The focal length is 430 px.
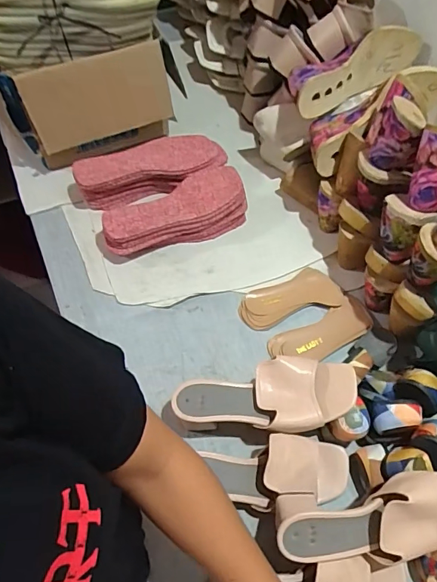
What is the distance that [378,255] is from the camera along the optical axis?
0.614 m

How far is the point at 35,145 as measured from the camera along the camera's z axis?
29.51 inches

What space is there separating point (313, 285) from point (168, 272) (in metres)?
0.239

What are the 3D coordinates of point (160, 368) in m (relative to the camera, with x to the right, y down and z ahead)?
(-0.085, 0.115, 0.635)

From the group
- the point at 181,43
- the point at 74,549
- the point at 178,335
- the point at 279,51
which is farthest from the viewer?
the point at 181,43

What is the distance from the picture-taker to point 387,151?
580 millimetres

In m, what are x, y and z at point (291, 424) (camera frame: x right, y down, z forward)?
(0.093, 0.169, 0.530)

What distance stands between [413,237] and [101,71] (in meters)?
0.527

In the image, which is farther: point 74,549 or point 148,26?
point 148,26

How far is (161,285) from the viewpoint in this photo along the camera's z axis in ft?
2.294

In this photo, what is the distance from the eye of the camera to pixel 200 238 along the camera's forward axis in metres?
0.752

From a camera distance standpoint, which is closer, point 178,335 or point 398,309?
point 398,309

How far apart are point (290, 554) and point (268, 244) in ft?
1.576

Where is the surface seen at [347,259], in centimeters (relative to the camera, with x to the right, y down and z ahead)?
(21.5, -5.0, 71.6)

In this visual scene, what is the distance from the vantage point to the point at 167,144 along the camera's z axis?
78.5 cm

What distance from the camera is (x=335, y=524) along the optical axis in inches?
17.63

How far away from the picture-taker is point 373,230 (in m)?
0.652

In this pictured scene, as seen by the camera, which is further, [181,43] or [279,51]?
[181,43]

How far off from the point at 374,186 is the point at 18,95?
0.528 meters

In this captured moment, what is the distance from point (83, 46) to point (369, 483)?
2.396ft

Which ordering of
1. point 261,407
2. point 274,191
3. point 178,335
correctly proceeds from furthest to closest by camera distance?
point 274,191, point 178,335, point 261,407

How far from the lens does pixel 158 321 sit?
2.195ft

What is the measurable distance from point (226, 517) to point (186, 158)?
587mm
